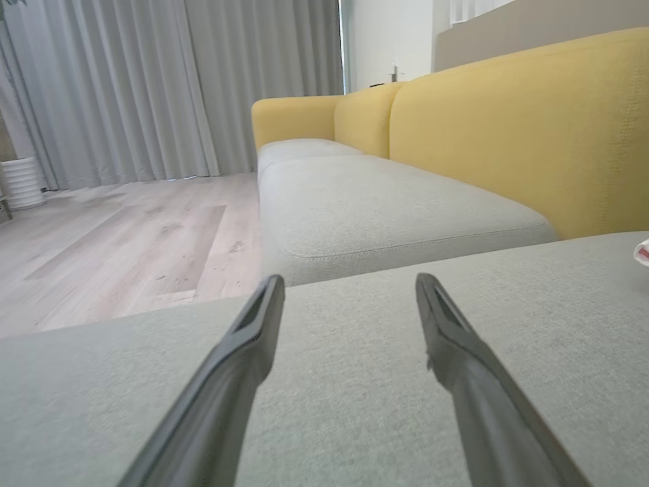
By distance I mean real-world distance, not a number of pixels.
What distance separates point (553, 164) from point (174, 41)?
3.437 meters

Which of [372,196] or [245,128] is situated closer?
[372,196]

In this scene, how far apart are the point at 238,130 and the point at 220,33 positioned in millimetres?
850

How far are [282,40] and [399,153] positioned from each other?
2.450m

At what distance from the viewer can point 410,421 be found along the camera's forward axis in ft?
0.570

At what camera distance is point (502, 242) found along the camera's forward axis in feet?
1.936

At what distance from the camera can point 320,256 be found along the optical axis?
54.5 centimetres

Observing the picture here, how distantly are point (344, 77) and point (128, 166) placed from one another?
2316 mm

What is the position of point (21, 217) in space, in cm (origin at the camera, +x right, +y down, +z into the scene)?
(-210.2, -18.1, 238.3)

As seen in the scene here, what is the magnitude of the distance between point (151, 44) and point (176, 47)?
0.216m

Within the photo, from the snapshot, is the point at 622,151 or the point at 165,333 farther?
the point at 622,151

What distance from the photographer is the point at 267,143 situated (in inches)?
103.45

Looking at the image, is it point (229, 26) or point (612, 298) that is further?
point (229, 26)

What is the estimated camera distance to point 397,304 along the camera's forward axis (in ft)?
0.960

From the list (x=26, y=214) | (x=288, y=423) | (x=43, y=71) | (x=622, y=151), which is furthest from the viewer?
(x=43, y=71)

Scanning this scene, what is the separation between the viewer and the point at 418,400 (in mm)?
186

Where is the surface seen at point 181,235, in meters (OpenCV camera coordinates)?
(-0.727, -0.041, 1.748)

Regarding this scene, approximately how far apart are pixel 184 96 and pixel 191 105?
9.6 centimetres

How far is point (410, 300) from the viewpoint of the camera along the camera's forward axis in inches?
11.73

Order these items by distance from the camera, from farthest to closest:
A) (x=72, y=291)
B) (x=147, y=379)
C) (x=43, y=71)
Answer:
1. (x=43, y=71)
2. (x=72, y=291)
3. (x=147, y=379)

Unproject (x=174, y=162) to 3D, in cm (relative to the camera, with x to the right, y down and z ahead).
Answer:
(-147.3, -79.7, 340.5)

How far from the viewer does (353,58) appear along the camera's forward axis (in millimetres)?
3062

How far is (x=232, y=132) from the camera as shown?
3.429 meters
